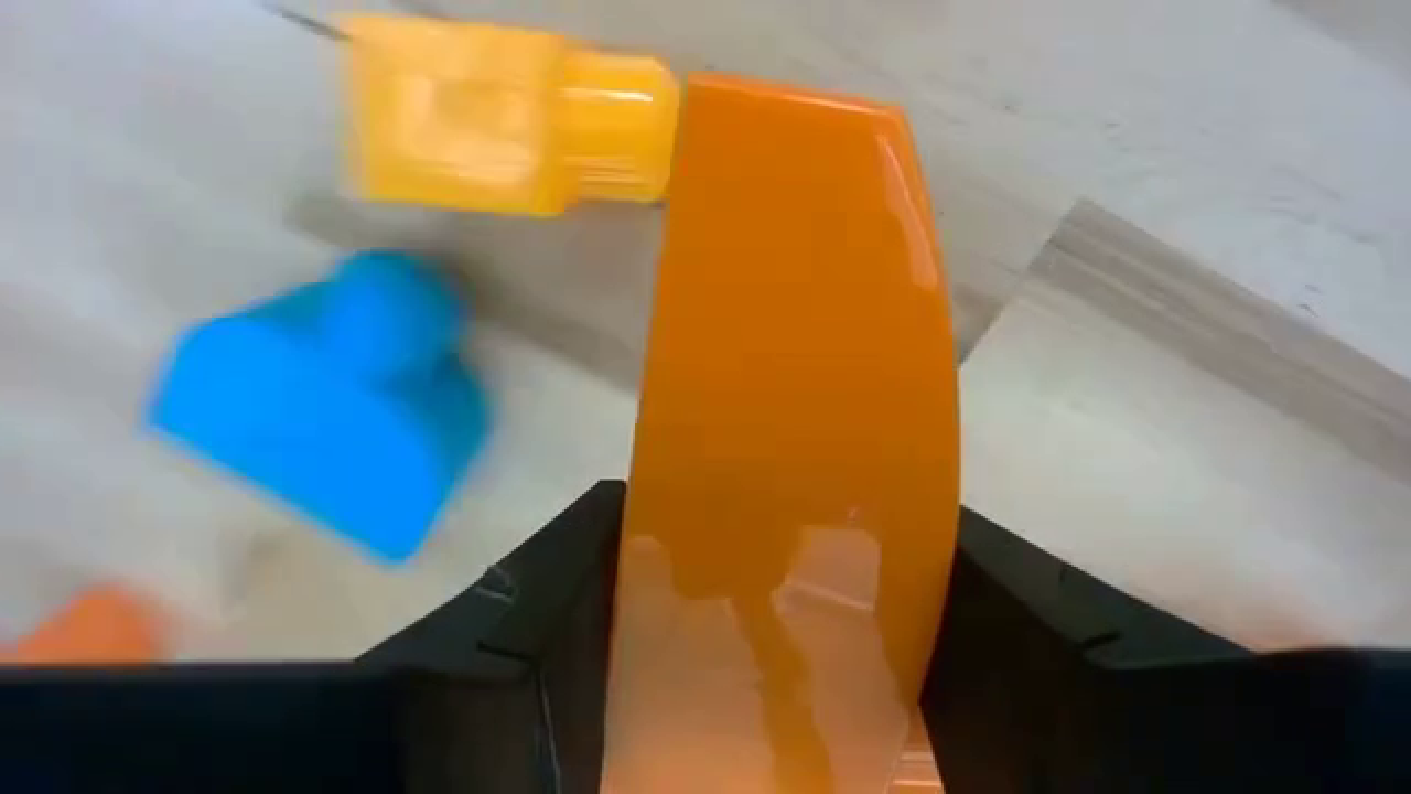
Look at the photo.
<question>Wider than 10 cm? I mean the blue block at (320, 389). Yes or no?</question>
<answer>no</answer>
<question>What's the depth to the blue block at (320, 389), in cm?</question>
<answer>15.5 cm</answer>
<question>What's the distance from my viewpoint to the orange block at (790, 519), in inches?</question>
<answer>3.0 in</answer>
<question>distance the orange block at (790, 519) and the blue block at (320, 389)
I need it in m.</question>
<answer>0.122 m</answer>
